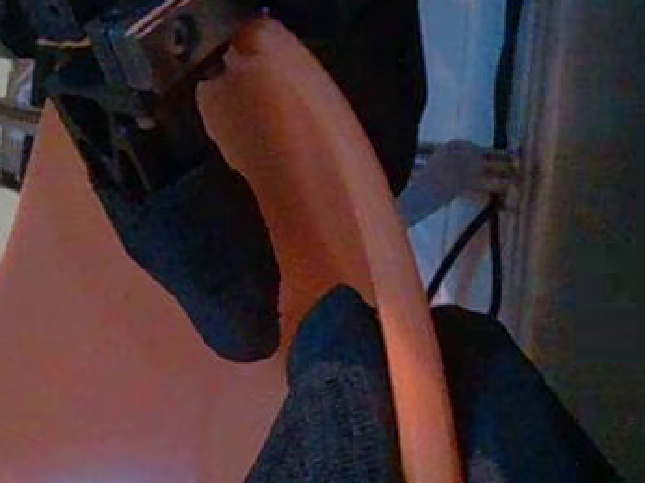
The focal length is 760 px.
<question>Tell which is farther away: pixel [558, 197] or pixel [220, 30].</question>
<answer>Pixel [558, 197] is the farther one.</answer>
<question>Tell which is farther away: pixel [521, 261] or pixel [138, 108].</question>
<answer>Pixel [521, 261] is the farther one.</answer>
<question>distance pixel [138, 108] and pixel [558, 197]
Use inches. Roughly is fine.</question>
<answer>Best guess: 13 in.</answer>
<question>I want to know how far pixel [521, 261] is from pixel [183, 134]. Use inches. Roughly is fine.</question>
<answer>Best guess: 13 in.</answer>
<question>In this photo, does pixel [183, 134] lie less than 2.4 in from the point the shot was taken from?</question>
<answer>no</answer>
